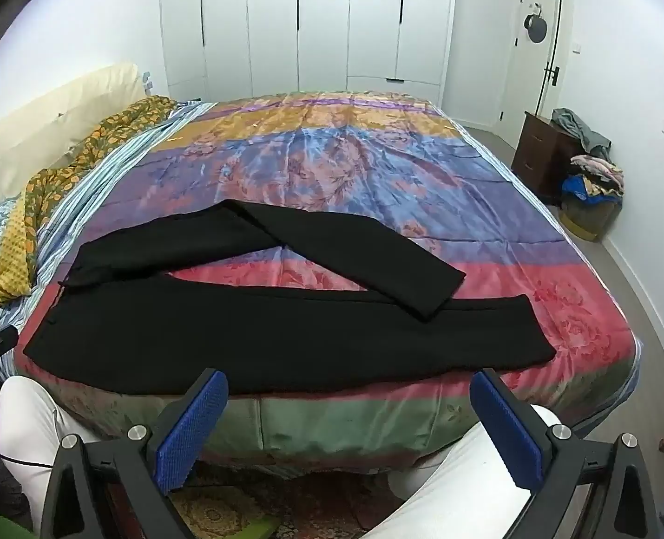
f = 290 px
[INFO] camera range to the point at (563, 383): 11 inches
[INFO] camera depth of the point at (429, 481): 9 inches
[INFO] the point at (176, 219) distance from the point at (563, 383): 32 inches
